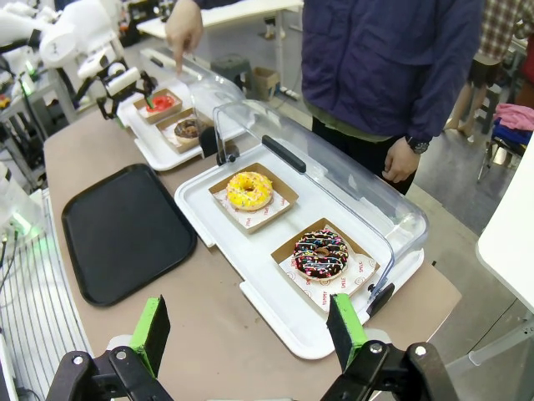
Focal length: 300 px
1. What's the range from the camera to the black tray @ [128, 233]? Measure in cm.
It's 59.5 cm away.
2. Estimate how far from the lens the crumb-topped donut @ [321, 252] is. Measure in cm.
It's about 49.5 cm away.
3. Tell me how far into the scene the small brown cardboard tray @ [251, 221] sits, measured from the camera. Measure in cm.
Estimated at 58.6 cm.
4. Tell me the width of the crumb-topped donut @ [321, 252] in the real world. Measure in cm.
I'd say 9.1 cm.
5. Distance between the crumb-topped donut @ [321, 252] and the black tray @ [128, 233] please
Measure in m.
It comes to 0.398 m.
